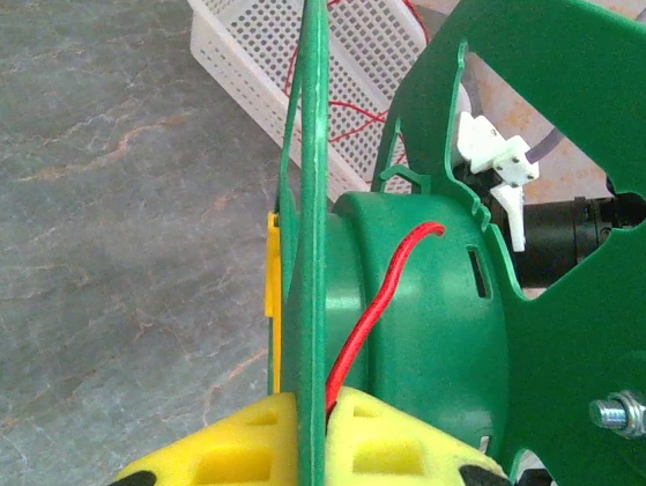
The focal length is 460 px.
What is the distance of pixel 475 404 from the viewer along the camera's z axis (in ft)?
0.405

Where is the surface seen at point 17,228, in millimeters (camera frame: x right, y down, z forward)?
(-261, -12, 381)

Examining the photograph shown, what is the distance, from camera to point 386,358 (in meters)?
0.118

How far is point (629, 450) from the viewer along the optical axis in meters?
0.089

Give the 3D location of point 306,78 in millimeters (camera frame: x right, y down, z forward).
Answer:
(-2, -24, 66)

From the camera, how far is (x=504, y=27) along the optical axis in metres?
0.142

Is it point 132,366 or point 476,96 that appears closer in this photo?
point 132,366

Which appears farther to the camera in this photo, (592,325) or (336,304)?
(336,304)

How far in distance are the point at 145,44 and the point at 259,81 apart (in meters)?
0.150

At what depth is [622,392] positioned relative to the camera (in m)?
0.088

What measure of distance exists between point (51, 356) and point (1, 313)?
0.174ft

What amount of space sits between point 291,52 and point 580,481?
1.921 ft

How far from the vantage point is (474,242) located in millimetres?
142

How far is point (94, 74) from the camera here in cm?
44.3

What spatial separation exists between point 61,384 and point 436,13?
32.29 inches

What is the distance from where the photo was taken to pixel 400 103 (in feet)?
0.722

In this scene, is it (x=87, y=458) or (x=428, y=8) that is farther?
(x=428, y=8)

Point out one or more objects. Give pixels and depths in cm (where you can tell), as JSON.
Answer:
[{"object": "white basket", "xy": [240, 71], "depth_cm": 43.7}, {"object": "cables", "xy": [380, 307]}]
